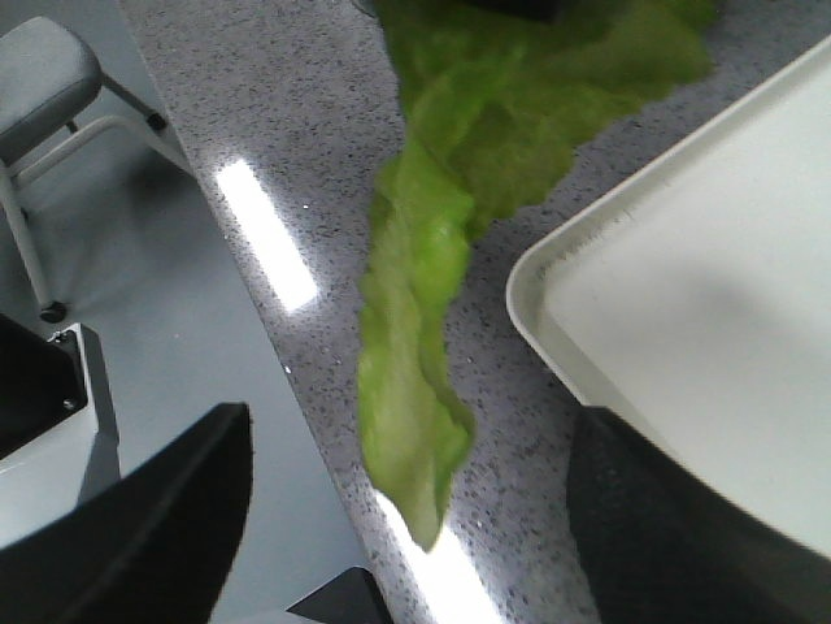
Q: Tell me the along-axis distance from the gripper's tips to the tray. Report lengths in meters.
A: The tray is 0.167 m ahead.
